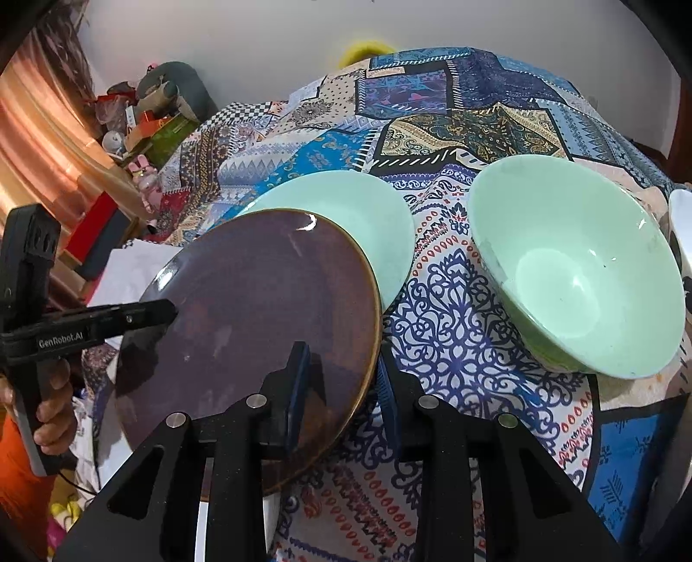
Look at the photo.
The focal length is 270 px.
Measured from the camera, the point at x=549, y=202 is 4.9 inches away.
Checking the point at x=362, y=157 against the point at x=140, y=397, the farther from the camera turns out to be the point at x=362, y=157.
The point at x=305, y=477 and the point at x=150, y=397 differ in depth, and the closer of them is the point at x=305, y=477.
